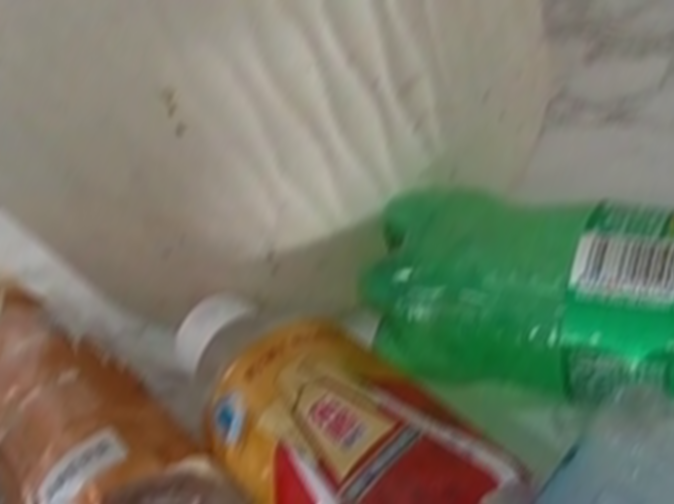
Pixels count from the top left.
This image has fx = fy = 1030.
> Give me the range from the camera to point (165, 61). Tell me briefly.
From the viewpoint of this photo, point (165, 61) is 264mm away.
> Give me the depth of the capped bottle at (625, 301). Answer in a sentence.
Looking through the camera, the capped bottle at (625, 301) is about 269mm away.
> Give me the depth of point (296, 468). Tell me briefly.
The estimated depth of point (296, 468) from the camera is 278mm.
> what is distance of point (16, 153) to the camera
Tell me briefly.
The camera is separated from point (16, 153) by 301mm.
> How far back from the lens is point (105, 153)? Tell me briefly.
The camera depth at point (105, 153) is 294mm.
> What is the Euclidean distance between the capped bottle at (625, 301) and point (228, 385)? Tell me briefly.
Straight-line distance, the capped bottle at (625, 301) to point (228, 385): 116mm.
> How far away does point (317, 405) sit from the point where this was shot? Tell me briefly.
Along the camera's viewing axis, point (317, 405) is 285mm out.
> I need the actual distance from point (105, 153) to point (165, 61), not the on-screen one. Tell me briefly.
A string stretched from point (105, 153) to point (165, 61) would measure 42mm.
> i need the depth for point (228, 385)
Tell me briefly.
Point (228, 385) appears at a camera distance of 302mm.
